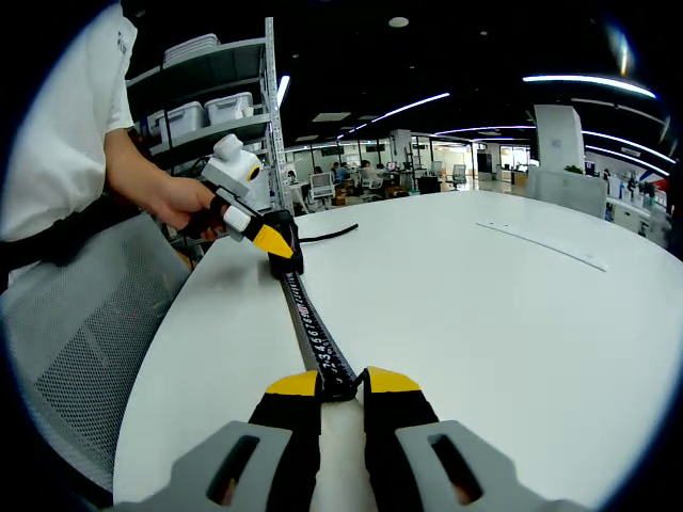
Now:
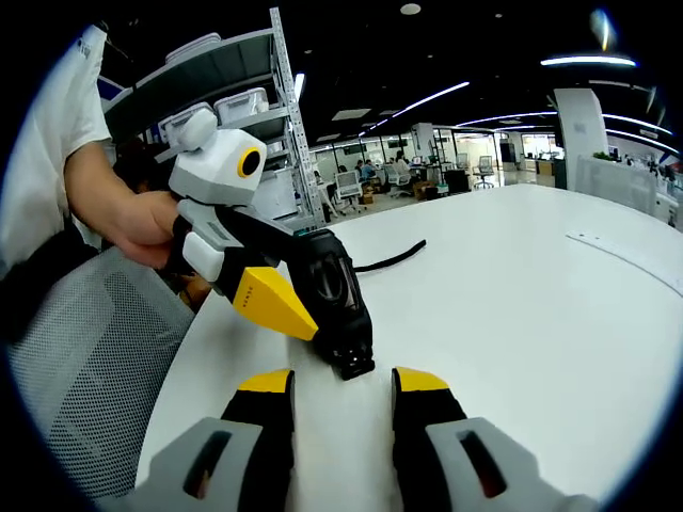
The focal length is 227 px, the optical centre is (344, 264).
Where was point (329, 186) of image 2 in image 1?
[303, 186]
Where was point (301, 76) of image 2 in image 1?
[286, 78]
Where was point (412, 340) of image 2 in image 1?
[326, 270]
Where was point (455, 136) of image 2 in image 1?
[433, 143]
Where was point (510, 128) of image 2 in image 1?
[489, 139]
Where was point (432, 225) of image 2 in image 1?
[370, 217]
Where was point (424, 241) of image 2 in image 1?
[356, 226]
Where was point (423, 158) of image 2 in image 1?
[397, 163]
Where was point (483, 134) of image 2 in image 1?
[462, 144]
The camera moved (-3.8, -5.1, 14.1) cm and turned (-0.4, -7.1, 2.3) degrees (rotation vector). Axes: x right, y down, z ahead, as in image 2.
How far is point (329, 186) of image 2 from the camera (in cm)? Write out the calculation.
In image 1: (303, 186)
Lens distortion: small
Corrected for the turn = (303, 186) rotated by (0.4, 7.1, -2.3) degrees = (328, 187)
Parallax in x = 328 - 329 = -1 px, too small to triangulate
Depth ≈ 417.6 cm
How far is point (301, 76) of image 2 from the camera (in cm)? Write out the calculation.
In image 1: (286, 78)
Lens distortion: too large to triangulate
Depth ≈ 231.0 cm
